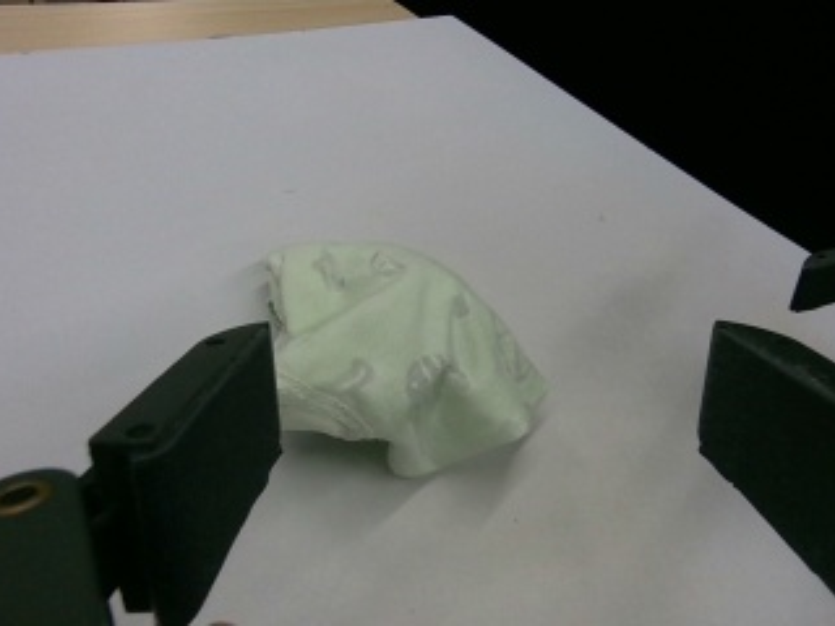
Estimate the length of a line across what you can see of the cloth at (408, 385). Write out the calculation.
Physical size ≈ 9.2 cm
Endpoints: (399, 248), (414, 474)
Apparent size = √((414 − 399)² + (474 − 248)²) = 226 px
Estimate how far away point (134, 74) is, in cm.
35.2
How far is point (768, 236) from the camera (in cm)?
45.9
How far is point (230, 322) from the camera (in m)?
0.250
